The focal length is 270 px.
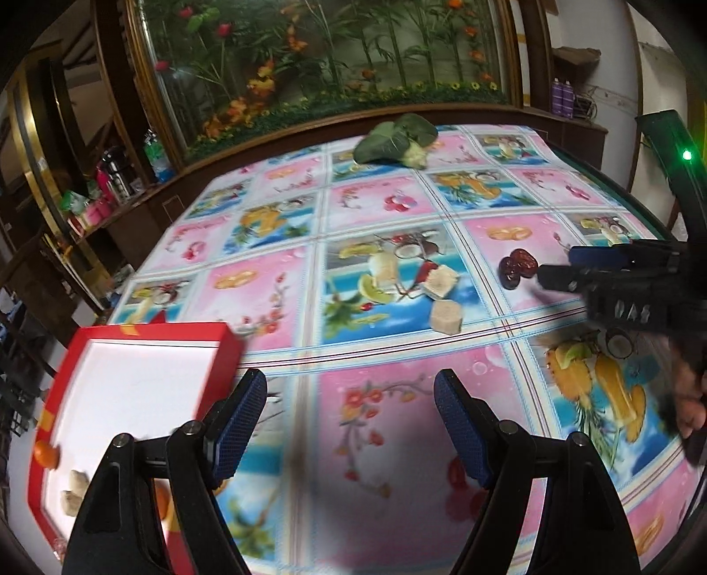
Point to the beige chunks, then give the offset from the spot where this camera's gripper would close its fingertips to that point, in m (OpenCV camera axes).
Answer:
(446,318), offset (0.062, -0.023, 0.039)

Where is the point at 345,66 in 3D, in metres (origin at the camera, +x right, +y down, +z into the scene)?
(-0.022, -1.055, 0.900)

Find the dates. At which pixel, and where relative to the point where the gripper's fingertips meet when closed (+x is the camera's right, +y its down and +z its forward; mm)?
[517,267], offset (131, -60, 54)

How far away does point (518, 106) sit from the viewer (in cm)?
90.8

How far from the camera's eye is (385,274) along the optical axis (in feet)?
0.746

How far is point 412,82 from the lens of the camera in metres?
0.956

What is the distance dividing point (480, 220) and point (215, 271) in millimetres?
299

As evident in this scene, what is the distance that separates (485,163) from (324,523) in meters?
0.490

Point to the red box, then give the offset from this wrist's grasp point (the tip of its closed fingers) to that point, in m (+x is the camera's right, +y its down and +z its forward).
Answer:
(132, 380), offset (-0.200, 0.039, 0.052)

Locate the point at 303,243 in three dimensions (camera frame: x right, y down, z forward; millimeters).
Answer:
(-50, -59, 283)

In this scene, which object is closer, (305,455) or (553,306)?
(305,455)

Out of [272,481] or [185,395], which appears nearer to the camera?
[272,481]

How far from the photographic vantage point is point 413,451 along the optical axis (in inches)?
5.00

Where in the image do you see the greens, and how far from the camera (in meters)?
[397, 137], 0.360 meters

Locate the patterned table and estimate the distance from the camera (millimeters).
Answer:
(397, 230), 267 millimeters

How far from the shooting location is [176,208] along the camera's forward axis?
1.170 metres

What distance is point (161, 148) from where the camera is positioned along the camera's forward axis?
972mm

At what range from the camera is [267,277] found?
25.7 centimetres

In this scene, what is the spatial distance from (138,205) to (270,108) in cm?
82.0

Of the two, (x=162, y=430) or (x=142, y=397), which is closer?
(x=162, y=430)

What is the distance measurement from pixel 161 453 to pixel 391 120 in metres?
1.295

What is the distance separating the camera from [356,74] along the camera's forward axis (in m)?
0.929
